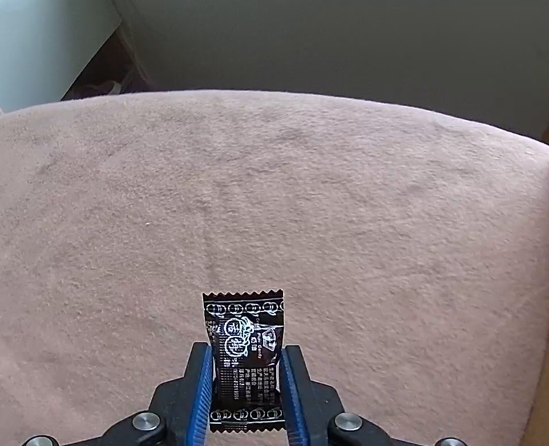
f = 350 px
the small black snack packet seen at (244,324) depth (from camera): 12.0 cm
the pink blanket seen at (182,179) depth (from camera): 22.3 cm
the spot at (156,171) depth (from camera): 23.1 cm
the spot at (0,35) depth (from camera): 37.4 cm
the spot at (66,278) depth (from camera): 20.3 cm
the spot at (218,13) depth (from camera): 61.2 cm
